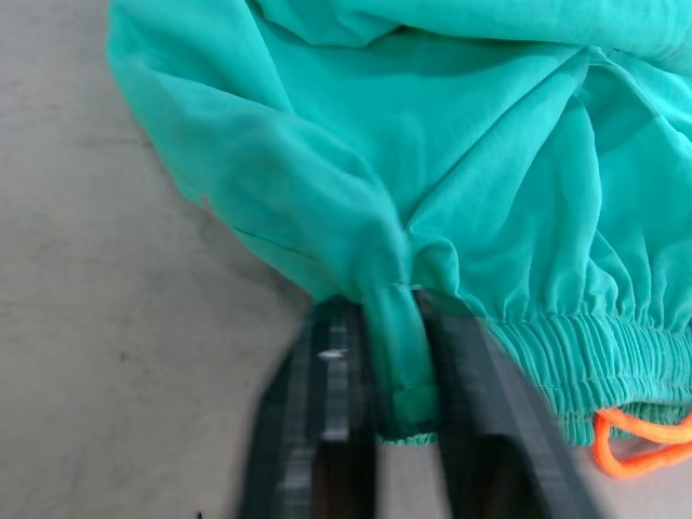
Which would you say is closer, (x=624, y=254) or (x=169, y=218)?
(x=169, y=218)

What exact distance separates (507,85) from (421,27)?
0.030m

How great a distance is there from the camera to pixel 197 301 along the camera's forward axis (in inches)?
4.17

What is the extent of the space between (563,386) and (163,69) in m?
0.128

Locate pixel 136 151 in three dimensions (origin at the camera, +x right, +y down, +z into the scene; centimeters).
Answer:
(-5.4, -2.8, 11.0)

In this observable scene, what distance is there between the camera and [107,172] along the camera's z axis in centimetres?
10.7

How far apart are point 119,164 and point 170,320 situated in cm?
4.3

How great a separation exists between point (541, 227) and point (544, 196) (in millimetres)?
11

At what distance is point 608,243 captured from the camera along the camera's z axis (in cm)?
13.7

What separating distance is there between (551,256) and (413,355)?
70 mm

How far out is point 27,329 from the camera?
9.2 cm

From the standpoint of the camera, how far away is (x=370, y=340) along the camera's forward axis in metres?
0.077

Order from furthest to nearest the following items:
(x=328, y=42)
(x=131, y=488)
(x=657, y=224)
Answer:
(x=657, y=224) → (x=328, y=42) → (x=131, y=488)

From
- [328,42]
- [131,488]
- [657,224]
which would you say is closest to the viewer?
[131,488]

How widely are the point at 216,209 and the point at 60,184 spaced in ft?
0.131

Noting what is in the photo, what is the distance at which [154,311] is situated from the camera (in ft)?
0.336

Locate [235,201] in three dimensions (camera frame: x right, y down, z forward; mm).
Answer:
(-26, -13, 99)

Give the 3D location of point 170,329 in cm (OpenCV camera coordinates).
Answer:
(-4.2, 1.7, 10.2)

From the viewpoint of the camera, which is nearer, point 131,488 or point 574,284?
point 131,488

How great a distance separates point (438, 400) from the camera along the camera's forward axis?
6.8 centimetres

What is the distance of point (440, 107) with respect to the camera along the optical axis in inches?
4.67

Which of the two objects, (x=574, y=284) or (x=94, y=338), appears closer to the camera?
(x=94, y=338)

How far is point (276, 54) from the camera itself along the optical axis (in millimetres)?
114
